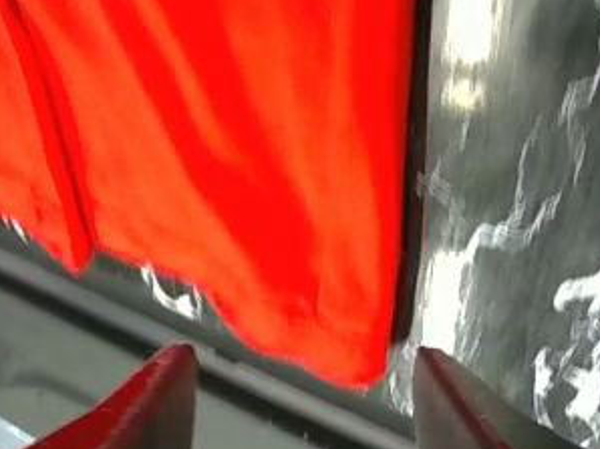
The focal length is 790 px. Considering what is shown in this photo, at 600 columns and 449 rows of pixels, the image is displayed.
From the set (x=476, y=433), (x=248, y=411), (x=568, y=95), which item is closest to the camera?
(x=476, y=433)

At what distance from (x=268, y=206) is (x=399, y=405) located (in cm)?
8.4

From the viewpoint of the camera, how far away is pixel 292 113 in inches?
8.38

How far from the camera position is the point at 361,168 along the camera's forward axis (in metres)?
0.20

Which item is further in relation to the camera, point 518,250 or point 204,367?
point 204,367

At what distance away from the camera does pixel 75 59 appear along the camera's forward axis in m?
0.25

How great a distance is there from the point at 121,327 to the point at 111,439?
0.25m

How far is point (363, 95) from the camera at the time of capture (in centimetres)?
19.3

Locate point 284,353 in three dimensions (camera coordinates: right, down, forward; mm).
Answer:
(-5, 43, 262)

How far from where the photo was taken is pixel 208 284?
27.1cm

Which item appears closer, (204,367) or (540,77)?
(540,77)

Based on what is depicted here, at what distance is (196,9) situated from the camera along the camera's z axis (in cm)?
21.2

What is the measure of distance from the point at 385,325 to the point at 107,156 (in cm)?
10.9

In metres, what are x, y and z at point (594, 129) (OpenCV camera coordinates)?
(0.065, -0.021, 0.174)

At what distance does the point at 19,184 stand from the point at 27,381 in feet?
0.51

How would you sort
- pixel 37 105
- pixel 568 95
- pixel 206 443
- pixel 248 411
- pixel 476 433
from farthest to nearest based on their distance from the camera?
pixel 206 443 > pixel 248 411 > pixel 37 105 > pixel 568 95 > pixel 476 433

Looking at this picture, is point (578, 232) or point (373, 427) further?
point (373, 427)

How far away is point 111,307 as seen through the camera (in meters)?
0.34

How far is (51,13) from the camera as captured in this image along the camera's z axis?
0.24 metres

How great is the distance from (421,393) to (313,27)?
0.10 meters

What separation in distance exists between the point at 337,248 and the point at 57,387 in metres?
0.24

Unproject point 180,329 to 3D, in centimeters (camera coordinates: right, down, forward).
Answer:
(-4.8, 4.2, 31.5)

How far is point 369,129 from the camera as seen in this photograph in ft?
0.65
